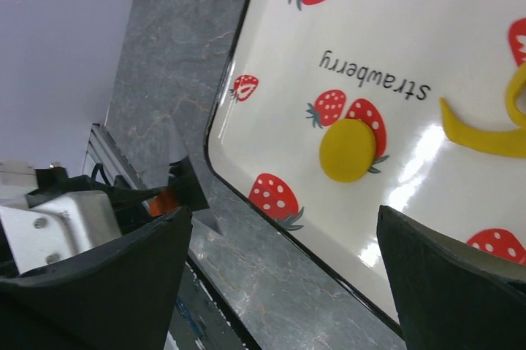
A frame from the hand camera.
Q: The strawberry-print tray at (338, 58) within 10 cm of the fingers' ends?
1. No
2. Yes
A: 1. No
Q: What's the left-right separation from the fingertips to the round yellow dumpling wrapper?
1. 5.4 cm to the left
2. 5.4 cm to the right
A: 2. 5.4 cm to the right
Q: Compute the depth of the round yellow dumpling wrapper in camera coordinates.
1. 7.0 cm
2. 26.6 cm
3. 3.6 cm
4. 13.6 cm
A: 2. 26.6 cm
